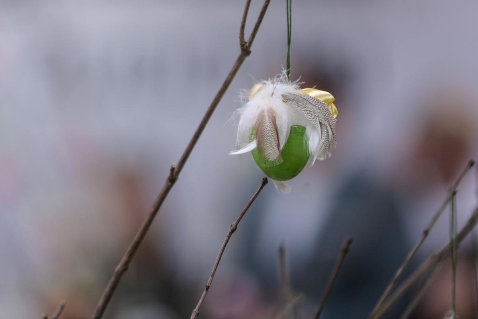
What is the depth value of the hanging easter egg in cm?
49.5 cm
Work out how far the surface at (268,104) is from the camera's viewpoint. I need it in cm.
49.8 cm
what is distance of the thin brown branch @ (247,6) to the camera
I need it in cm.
44.9 cm
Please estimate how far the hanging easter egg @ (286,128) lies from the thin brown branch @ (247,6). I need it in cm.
8.5 cm
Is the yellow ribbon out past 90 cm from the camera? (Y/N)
N
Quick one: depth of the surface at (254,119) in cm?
49.7 cm
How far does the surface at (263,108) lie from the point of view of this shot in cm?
49.8 cm
